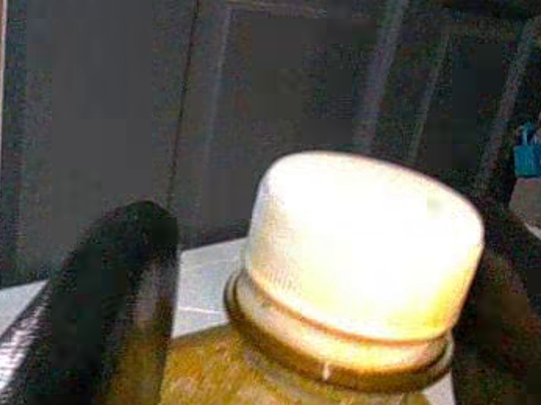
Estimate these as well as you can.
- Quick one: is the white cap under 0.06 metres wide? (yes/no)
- yes
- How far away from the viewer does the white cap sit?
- Somewhere near 0.070 metres.
